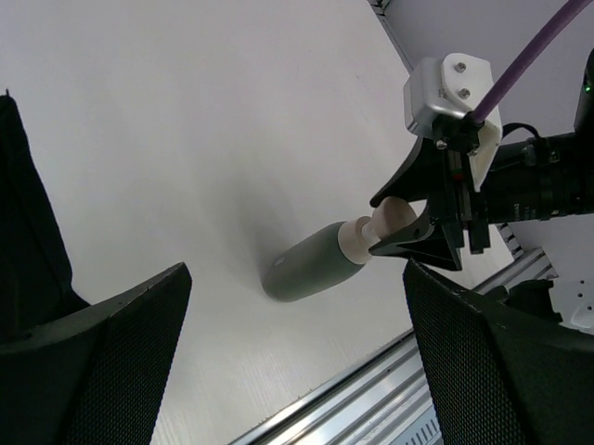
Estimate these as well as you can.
Pixel (520, 158) vs pixel (285, 198): is the first one farther from the camera? Answer: No.
How far back from the lens is pixel (382, 83)? Answer: About 76.7 centimeters.
From the camera, how far is pixel (352, 71)? Answer: About 73.3 centimeters.
What's the z-distance of pixel (315, 288) from the camera? Answer: About 42.2 centimeters.
